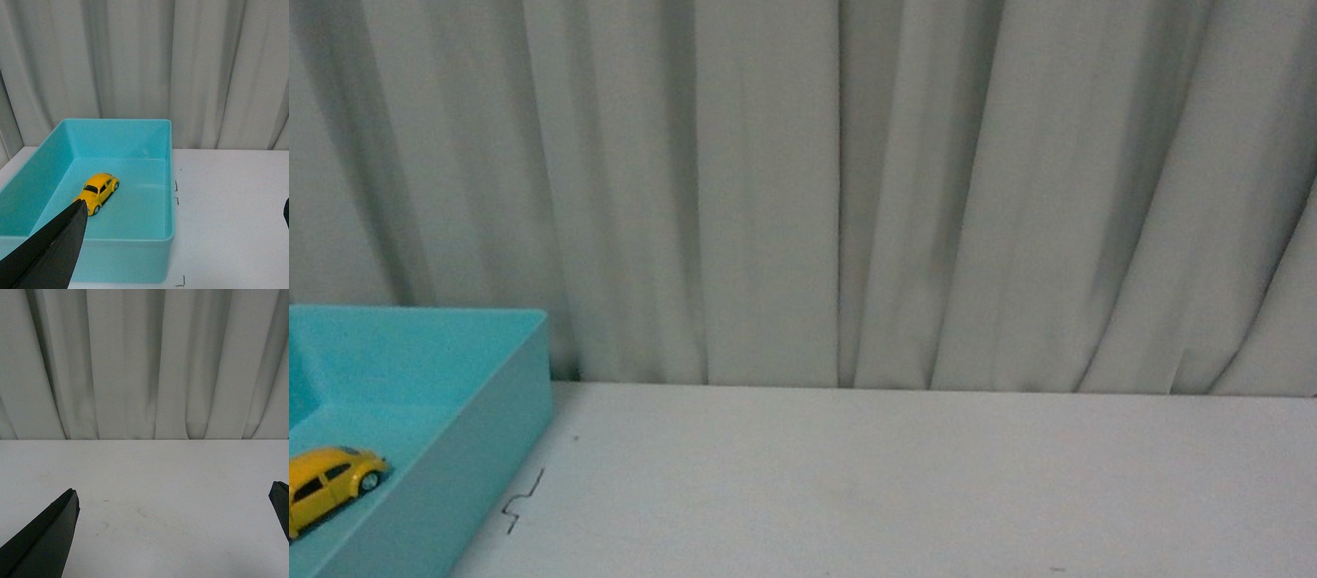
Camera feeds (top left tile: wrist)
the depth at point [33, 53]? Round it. approx. 50 centimeters
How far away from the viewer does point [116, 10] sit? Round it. approx. 43 centimeters
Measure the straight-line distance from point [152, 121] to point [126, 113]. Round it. approx. 7 centimeters
